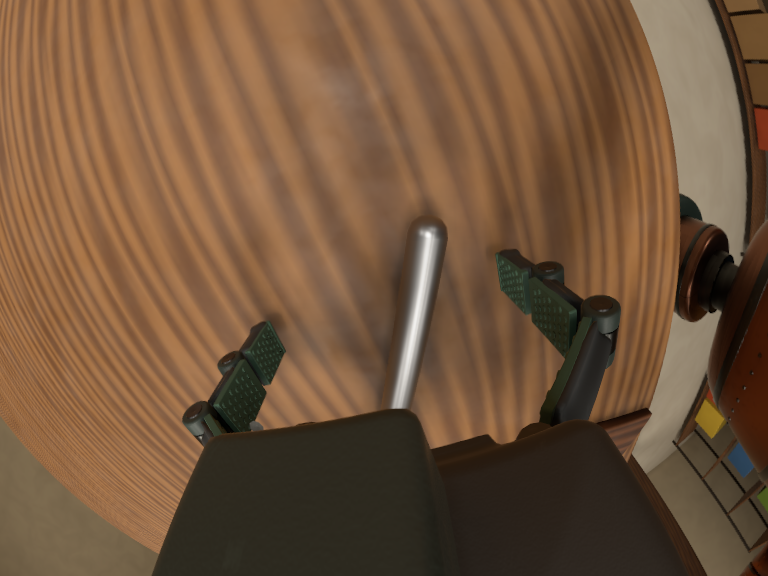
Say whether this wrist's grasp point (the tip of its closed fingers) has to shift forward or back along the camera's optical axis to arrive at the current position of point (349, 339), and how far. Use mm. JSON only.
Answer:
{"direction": "forward", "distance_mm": 29}

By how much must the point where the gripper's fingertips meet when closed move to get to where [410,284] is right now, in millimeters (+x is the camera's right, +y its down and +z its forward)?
(15, -12, -6)

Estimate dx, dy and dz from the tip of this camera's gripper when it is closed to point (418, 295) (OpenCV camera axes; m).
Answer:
(0.019, -0.006, -0.005)

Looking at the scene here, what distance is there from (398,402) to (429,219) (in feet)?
0.410

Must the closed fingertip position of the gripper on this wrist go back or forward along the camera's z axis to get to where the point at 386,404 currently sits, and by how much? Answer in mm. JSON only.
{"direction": "forward", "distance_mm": 33}

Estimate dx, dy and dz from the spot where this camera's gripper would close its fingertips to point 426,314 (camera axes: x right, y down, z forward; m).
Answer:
(0.025, 0.005, 0.001)

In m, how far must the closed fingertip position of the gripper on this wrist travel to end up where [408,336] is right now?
0.025

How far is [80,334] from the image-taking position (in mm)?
183

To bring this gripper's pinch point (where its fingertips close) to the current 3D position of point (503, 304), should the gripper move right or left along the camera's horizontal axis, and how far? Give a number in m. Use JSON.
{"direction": "right", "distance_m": 0.084}

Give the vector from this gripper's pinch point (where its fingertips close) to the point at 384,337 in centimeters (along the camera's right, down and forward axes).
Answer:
(0.0, 2.4, 3.1)

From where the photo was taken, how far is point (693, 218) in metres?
0.372

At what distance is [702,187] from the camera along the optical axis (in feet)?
3.083

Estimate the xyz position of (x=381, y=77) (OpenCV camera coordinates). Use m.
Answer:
(-0.001, -0.116, 0.137)

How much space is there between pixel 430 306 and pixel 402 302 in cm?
1.6

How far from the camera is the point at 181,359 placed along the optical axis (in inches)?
7.86

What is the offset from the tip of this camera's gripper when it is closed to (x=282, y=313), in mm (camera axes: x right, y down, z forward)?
(-67, 7, 18)

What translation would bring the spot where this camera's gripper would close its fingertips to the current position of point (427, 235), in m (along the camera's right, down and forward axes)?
(0.023, -0.038, -0.018)

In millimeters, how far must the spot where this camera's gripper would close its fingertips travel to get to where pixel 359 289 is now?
23

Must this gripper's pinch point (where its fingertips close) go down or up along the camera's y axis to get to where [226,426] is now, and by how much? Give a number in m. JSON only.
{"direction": "down", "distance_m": 0.052}
